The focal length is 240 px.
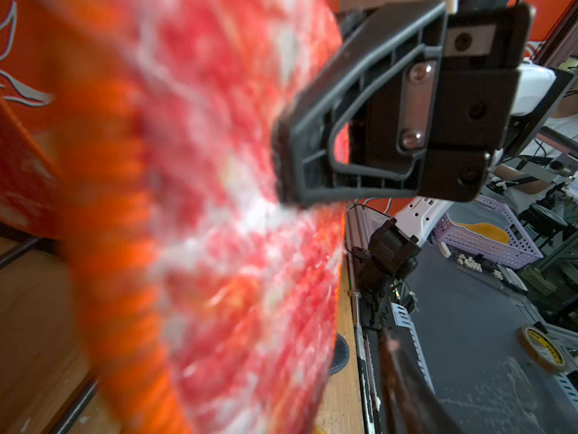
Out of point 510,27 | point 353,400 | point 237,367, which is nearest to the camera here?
point 237,367

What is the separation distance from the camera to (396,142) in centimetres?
9.4

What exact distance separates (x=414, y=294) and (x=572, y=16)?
643mm

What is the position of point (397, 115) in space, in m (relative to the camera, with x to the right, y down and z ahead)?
(0.043, -0.037, 0.091)

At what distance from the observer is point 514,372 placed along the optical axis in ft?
1.518

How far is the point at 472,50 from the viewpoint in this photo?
0.092 metres

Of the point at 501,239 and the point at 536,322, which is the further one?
the point at 501,239

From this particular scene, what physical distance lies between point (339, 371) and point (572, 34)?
2.565 feet

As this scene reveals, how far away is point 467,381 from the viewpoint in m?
0.417

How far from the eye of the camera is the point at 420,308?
0.517 metres

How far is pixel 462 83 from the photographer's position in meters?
0.091

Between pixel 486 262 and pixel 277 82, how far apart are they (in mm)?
940

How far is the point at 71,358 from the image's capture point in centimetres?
29.7

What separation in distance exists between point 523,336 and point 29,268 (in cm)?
92.1

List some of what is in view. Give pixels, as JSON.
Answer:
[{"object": "red-pink insole", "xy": [223, 225]}]

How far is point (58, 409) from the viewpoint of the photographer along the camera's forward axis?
0.872ft

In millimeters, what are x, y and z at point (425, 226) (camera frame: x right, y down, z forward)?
(246, 16, 416)

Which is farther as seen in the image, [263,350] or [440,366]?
[440,366]
